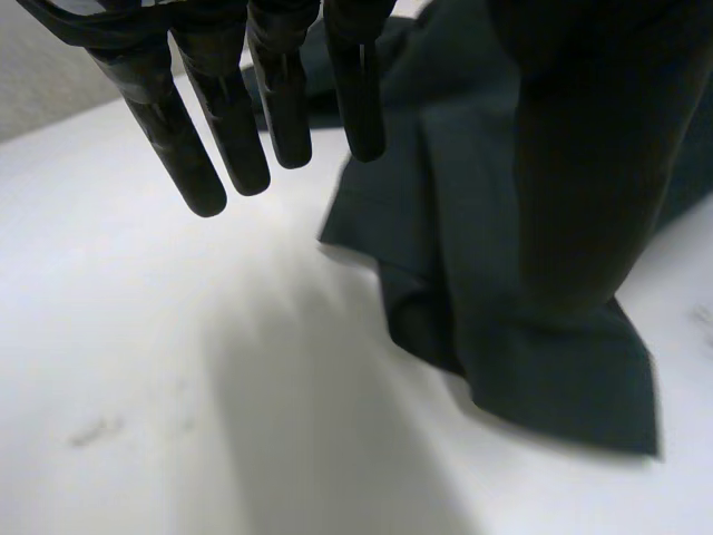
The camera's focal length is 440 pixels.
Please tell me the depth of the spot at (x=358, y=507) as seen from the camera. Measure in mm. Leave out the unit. 158
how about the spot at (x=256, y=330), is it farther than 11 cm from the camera Yes
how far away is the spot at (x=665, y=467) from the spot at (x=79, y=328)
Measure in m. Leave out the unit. 0.304
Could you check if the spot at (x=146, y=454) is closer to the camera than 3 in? No
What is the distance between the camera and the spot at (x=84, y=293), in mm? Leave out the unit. 293
